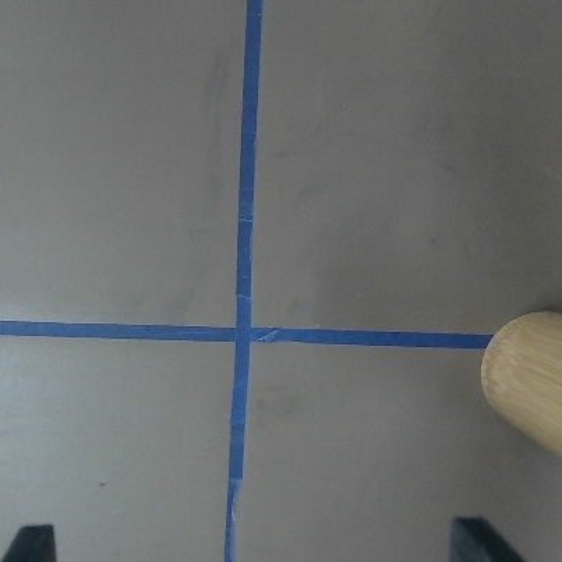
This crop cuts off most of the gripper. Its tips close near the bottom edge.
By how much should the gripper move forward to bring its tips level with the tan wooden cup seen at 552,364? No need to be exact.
roughly 19cm

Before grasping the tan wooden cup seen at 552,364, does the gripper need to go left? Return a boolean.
false

